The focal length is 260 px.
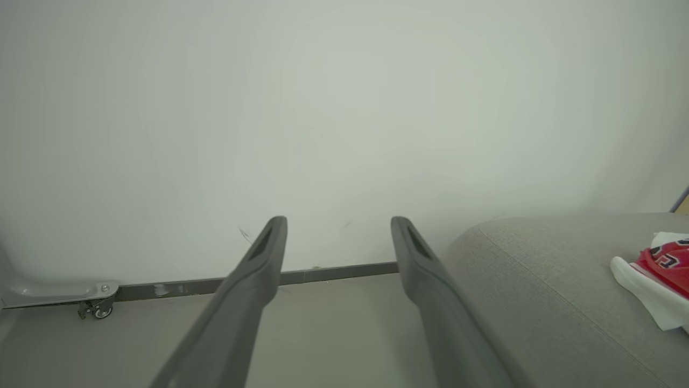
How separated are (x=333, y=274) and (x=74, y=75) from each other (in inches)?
29.30

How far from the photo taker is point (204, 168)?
0.566m

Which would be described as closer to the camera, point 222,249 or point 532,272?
point 532,272

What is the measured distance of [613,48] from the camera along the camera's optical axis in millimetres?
693

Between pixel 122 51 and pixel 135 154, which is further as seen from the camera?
pixel 135 154

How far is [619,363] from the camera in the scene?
1.017ft

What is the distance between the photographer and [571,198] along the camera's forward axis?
1.037 meters

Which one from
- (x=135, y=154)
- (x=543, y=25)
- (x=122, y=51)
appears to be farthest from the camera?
(x=543, y=25)

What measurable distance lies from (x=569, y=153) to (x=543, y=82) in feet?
1.118

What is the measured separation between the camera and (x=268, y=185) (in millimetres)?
632

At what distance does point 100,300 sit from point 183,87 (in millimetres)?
518

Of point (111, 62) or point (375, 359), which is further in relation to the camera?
point (375, 359)

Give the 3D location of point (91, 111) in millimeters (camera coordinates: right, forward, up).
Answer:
(-462, 455, 172)

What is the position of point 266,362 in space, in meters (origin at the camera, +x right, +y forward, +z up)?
(-0.174, 0.577, -0.349)

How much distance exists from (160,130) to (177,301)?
437mm

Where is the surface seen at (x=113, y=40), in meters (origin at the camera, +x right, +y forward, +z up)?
(-0.393, 0.419, 0.281)

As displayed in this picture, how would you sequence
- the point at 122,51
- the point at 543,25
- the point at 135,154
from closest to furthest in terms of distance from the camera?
the point at 122,51 < the point at 135,154 < the point at 543,25

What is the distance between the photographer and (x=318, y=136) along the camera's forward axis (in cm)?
61.1

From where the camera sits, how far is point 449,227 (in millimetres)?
905

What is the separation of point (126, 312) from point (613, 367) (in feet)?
3.044

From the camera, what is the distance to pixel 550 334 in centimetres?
38.1

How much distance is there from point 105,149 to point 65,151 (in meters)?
0.069

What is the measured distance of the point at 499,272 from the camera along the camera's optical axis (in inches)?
18.75
